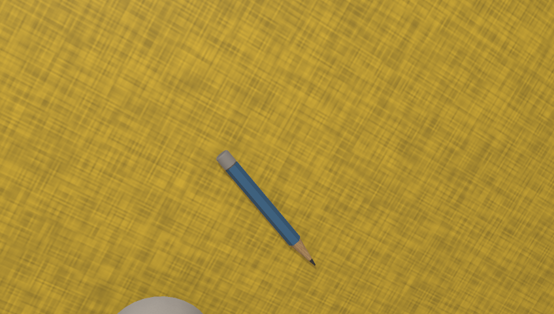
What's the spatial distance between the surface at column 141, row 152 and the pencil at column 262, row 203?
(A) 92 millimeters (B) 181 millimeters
A
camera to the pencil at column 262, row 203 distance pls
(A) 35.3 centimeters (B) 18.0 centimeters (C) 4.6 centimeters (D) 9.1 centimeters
A
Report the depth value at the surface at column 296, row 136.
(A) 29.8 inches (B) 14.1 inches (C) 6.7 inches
B
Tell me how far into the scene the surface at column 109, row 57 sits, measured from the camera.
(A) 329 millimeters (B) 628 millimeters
A
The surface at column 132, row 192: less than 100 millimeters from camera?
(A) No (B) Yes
A
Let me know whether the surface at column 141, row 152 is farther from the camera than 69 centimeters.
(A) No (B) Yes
A
